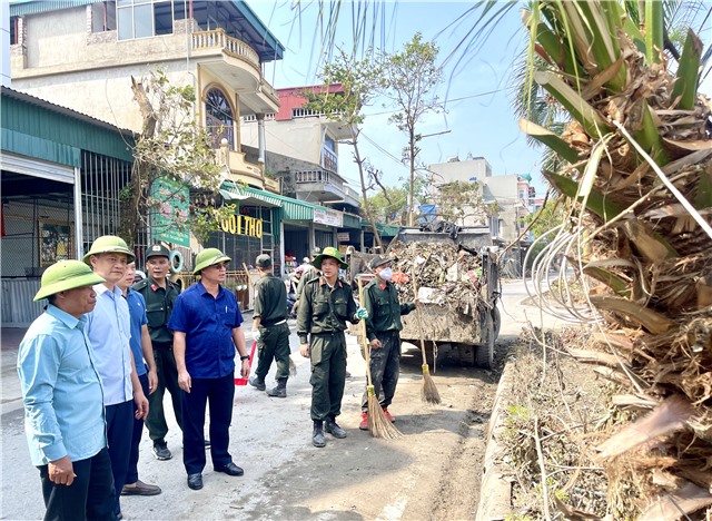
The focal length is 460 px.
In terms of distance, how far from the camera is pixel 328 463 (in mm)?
4047

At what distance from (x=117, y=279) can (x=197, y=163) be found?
309 inches

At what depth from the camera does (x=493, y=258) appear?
740 cm

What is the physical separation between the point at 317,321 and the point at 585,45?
3.82 m

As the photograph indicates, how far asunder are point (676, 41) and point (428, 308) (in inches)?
192

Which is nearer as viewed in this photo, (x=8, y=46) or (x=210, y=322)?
(x=210, y=322)

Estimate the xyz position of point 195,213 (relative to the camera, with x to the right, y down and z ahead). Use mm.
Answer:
(-4321, -1271, 12477)

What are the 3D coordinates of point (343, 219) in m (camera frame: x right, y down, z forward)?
(-0.65, -2.07, 23.70)

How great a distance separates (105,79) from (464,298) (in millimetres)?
14973

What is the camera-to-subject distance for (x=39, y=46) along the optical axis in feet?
54.5

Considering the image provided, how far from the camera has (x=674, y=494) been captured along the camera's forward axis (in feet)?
4.46

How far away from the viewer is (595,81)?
1.25m

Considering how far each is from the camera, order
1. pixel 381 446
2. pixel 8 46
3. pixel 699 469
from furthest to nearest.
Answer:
pixel 8 46, pixel 381 446, pixel 699 469

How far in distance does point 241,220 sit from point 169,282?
1105 cm

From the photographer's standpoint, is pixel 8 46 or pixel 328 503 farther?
pixel 8 46

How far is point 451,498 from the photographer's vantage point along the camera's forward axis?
3627 millimetres

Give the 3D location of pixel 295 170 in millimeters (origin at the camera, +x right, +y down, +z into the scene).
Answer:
(-3092, -4567, 23672)

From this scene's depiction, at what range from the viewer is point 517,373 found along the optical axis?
5.58 meters

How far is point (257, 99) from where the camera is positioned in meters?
18.6

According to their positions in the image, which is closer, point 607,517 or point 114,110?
point 607,517

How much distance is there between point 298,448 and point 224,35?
1446cm

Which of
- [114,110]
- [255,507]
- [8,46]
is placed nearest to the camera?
[255,507]

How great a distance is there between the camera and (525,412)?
3.75 meters
